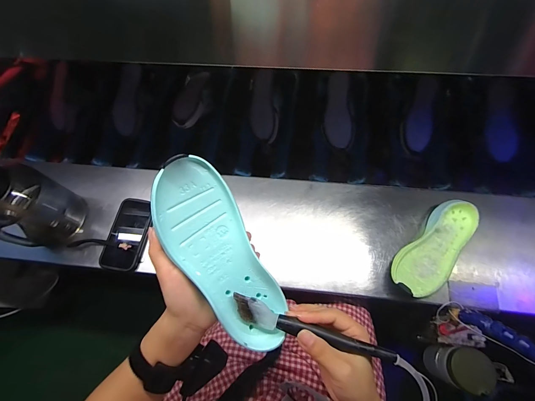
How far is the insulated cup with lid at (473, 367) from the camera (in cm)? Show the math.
Endpoints: (436, 345), (511, 382)
Real size ~ 16.5 cm
Size in the image = sqrt((511 - 436)**2 + (382 - 345)**2) = 84 px
Focal length ~ 280 px
Distance = focal length * real size / size in the image = 280 * 16.5 / 84 = 55.0 cm
